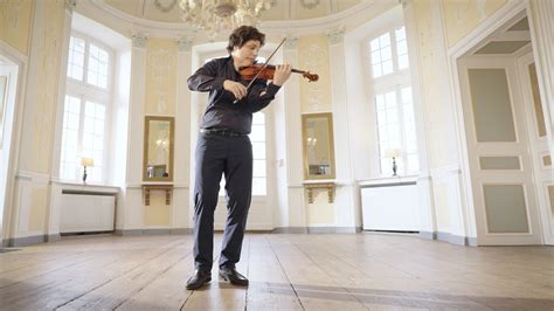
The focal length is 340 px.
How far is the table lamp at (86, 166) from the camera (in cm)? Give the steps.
Endpoints: (85, 157), (85, 183)
Actual size ≈ 41.1 cm
Apparent size = 183 - 157 = 26 px
Distance = focal length × actual size / apparent size = 340 × 41.1 / 26 = 537.5 cm
